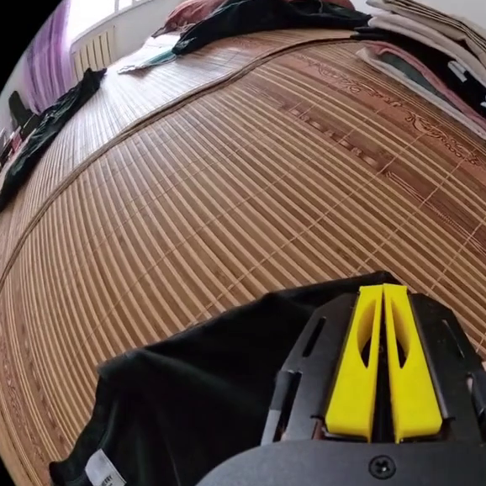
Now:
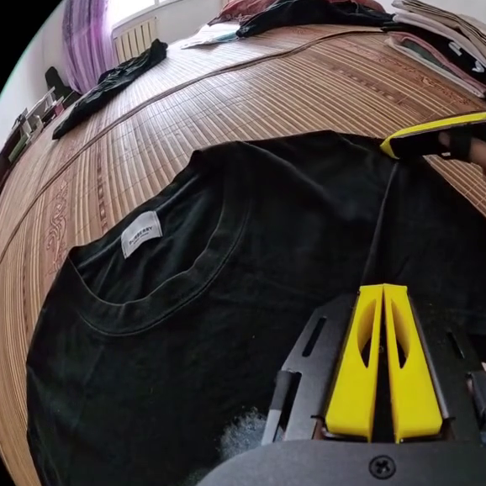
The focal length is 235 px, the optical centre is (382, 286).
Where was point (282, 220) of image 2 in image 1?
hidden
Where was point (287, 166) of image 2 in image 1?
[236, 395]
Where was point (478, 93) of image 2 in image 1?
[485, 135]
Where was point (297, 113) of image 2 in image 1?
[230, 228]
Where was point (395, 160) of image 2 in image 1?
hidden
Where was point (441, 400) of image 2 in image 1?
on the gripper
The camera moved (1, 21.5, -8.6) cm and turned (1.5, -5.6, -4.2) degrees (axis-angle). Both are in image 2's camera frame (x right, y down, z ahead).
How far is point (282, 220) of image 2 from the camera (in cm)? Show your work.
Match in image 1: hidden, so can't triangulate
Depth by eye ~ 22.5 cm
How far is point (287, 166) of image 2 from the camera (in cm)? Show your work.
Match in image 1: (236, 395)
Lens distortion: too large to triangulate
Depth by eye ~ 23.9 cm
